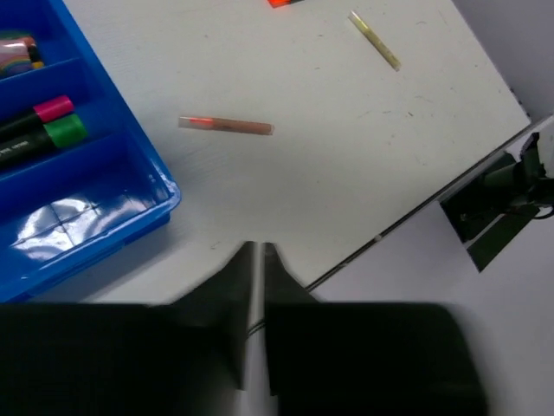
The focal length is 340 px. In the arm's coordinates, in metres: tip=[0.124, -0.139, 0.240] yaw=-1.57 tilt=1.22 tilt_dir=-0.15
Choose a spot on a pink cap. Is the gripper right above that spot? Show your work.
Pink cap: pixel (54, 108)
Spot straight below the gripper: (185, 288)
Offset right in the picture ≈ -0.144 m
Offset up in the picture ≈ 0.166 m
Picture right, in the arm's axes = (cos(yaw), sin(yaw)) = (cos(-1.57), sin(-1.57)) = (0.001, -1.000)
Picture up, in the arm's axes = (-sin(yaw), cos(yaw)) = (1.000, 0.001)
Move = offset right × picture right + offset up × picture up = -0.144 × (0.001, -1.000) + 0.166 × (1.000, 0.001) = (0.166, 0.144) m
New position = tip + move = (0.124, -0.139) + (0.166, 0.144) = (0.290, 0.005) m
Distance to move = √(0.166² + 0.144²) = 0.220 m
Lined up (within 0.02 m)? 0.220 ≥ 0.02, so no
